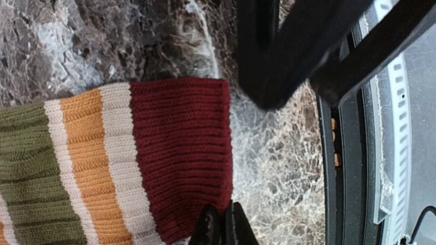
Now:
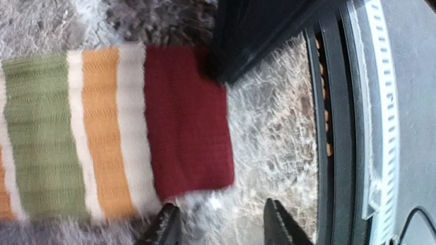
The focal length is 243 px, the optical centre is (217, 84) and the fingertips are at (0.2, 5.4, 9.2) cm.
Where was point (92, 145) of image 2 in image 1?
[87, 198]
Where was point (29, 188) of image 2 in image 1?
[29, 242]
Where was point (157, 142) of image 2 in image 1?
[154, 190]
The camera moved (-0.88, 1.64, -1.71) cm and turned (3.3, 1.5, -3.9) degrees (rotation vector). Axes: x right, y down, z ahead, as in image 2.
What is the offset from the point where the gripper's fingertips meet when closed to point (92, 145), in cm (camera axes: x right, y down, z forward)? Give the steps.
Same point in image 1: (87, 198)
Lens distortion: too large to triangulate
Depth by eye ≈ 9.6 cm
Right of the camera ≈ -5.5 cm
Down from the camera ≈ 2.7 cm
From the fingertips = (right, down, depth) - fingertips = (-5.5, 2.7, 9.6) - (0.2, 5.4, 9.2) = (-5.7, -2.7, 0.4) cm
Is that point where the fingertips would close? no
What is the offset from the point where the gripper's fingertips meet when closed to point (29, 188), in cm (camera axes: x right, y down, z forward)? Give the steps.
Same point in image 1: (29, 242)
Lens distortion: too large to triangulate
Depth by eye ≈ 8.1 cm
Right of the camera ≈ -8.6 cm
Down from the camera ≈ 4.8 cm
From the fingertips = (right, down, depth) - fingertips = (-8.6, 4.8, 8.1) - (0.2, 5.4, 9.2) = (-8.8, -0.6, -1.1) cm
Is that point where the fingertips would close? no
